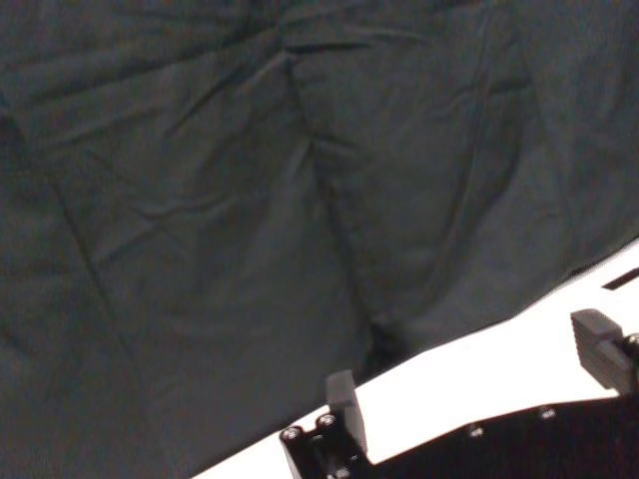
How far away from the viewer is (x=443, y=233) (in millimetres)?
463

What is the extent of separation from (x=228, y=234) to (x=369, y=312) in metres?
0.14

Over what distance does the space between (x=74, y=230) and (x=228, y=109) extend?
0.12 m

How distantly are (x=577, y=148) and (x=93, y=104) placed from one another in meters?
0.36

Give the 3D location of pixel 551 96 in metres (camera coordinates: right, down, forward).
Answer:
(0.176, -0.121, 0.474)

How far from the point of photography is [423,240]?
1.517ft

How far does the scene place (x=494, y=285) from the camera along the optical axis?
0.48 meters

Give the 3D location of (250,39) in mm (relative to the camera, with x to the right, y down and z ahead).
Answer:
(-49, -136, 389)

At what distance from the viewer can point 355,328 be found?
0.47 meters

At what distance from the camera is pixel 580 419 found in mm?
135

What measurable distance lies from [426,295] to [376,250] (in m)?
0.06

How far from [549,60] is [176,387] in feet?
1.21

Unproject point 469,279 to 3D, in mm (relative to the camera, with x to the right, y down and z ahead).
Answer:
(114, 23, 477)

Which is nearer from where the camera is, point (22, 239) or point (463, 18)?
point (22, 239)

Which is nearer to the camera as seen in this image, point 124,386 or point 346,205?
point 124,386

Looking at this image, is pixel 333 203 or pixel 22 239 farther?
pixel 333 203

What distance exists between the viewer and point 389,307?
0.48 meters

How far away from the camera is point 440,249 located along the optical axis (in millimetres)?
467

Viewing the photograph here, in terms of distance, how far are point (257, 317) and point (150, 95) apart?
162mm

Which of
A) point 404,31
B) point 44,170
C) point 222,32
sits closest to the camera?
point 44,170

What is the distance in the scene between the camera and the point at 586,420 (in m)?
0.13

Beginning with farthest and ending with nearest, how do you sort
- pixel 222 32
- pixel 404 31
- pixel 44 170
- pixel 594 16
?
pixel 594 16 → pixel 404 31 → pixel 222 32 → pixel 44 170

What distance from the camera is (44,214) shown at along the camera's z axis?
0.34 meters
